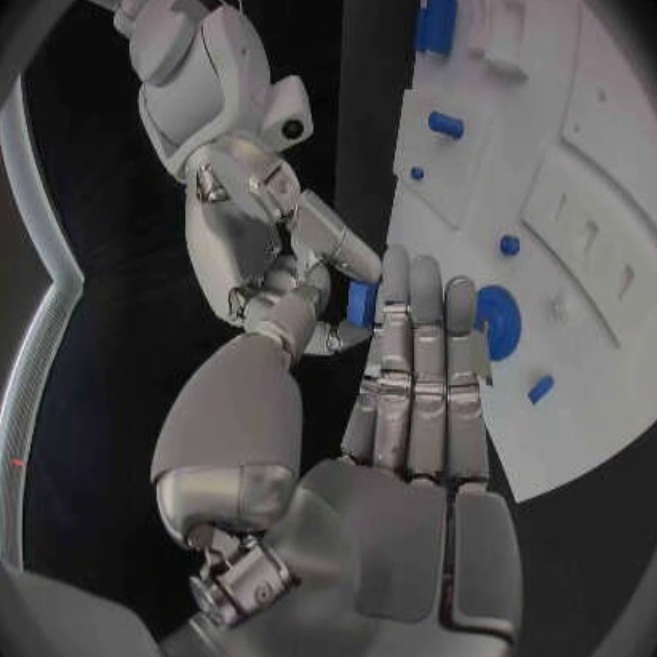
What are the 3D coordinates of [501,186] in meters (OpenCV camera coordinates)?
(0.158, -0.107, 0.149)

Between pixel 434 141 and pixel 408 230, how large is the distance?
0.122 meters

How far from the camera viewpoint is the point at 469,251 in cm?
21.1

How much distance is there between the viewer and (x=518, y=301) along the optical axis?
0.157 meters

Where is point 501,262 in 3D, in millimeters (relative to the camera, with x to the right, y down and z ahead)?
(167, -52, 171)

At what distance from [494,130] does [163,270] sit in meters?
1.403

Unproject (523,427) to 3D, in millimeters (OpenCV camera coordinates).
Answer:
(196, 78, 159)

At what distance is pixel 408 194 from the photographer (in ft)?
0.959

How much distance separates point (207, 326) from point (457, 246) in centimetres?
92.4

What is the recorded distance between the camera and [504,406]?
18.5 centimetres

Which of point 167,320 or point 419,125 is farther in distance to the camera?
point 167,320

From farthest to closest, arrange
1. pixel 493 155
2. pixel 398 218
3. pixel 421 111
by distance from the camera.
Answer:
pixel 398 218 → pixel 421 111 → pixel 493 155

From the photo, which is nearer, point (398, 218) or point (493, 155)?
point (493, 155)

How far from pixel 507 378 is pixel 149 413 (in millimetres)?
958

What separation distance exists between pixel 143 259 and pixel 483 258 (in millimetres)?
1601

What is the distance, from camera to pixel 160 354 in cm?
75.4

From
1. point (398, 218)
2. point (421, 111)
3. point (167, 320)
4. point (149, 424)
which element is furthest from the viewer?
point (167, 320)

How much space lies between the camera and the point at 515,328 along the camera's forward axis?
0.155 meters

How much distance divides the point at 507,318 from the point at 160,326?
1.136 metres

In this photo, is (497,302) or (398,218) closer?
(497,302)

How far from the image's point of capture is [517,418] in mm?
167

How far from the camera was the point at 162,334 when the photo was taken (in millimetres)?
805

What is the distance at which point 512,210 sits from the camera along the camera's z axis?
144 millimetres
